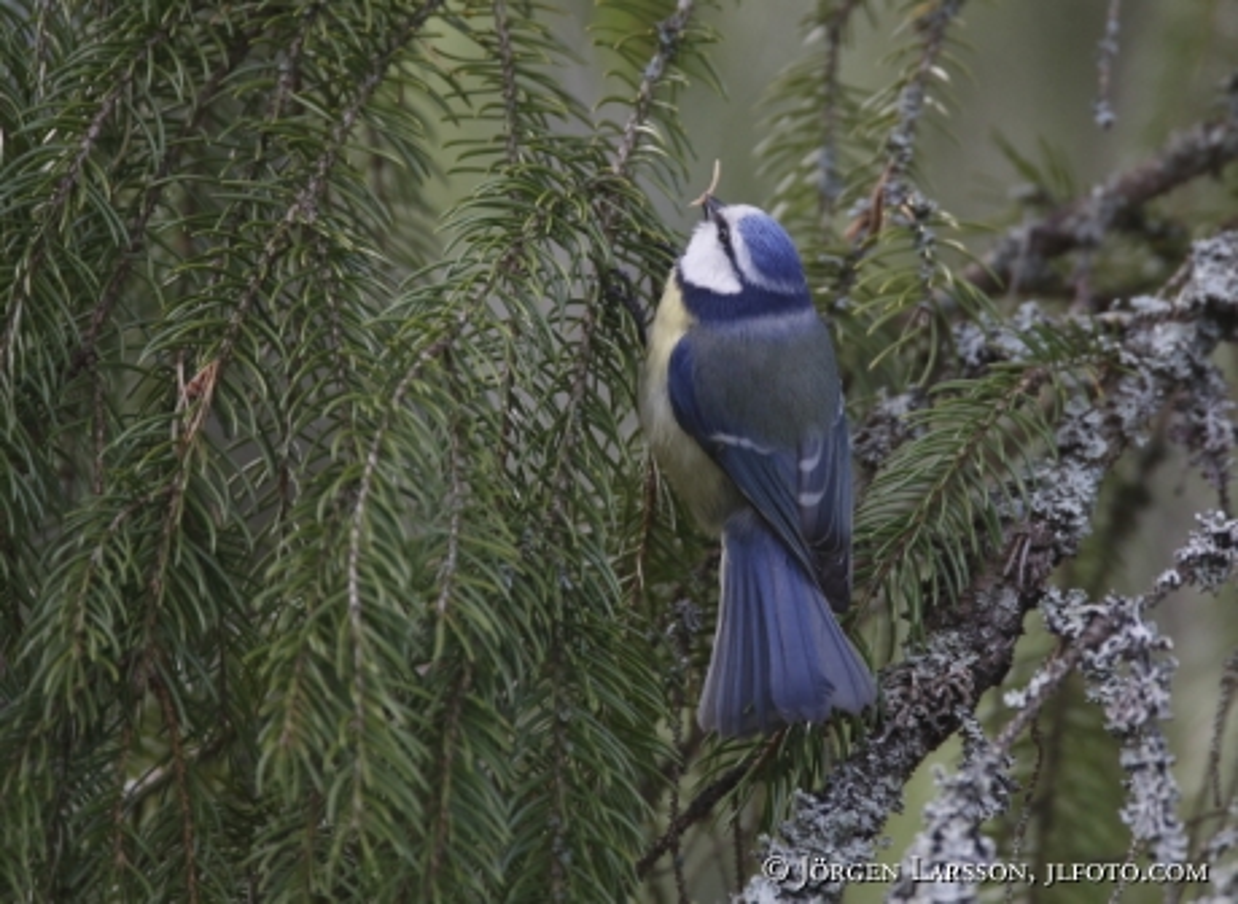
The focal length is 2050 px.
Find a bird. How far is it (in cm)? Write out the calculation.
Position in the image: (757, 472)
Opposite edges: (709, 192), (789, 725)
Size in the image = √((789 − 709)² + (725 − 192)²) = 539 px
True size ≈ 11.0 cm
Depth = focal length × true size / size in the image = 2050 × 11.0 / 539 = 41.8 cm
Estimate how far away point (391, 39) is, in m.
0.357
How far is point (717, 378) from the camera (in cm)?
44.0
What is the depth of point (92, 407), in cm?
32.7
